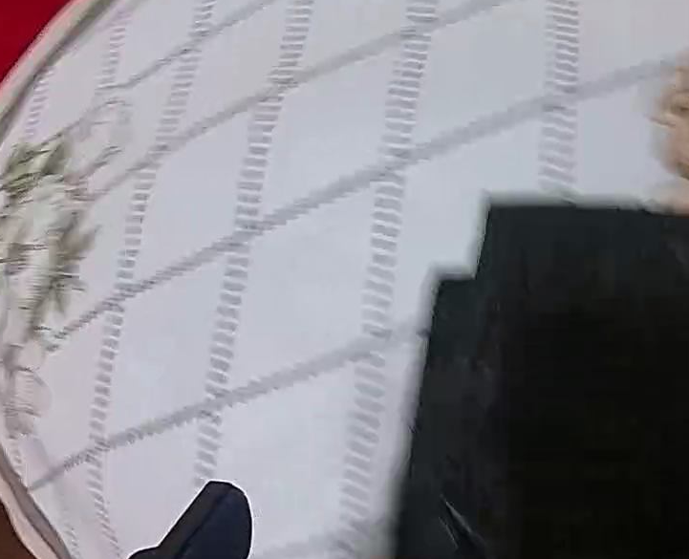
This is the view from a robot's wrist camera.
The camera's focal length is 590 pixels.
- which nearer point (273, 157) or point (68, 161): point (273, 157)
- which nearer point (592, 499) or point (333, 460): point (592, 499)
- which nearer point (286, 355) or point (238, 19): point (286, 355)
